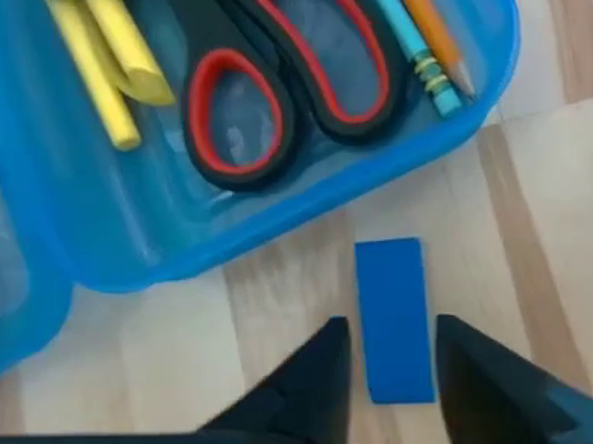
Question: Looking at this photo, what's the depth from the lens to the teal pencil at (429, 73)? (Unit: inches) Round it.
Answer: 5

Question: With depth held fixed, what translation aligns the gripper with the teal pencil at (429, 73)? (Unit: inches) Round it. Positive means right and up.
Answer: [1, 2]

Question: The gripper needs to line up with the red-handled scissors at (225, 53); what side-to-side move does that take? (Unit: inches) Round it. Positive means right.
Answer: -2

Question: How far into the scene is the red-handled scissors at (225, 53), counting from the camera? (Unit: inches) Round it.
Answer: 6

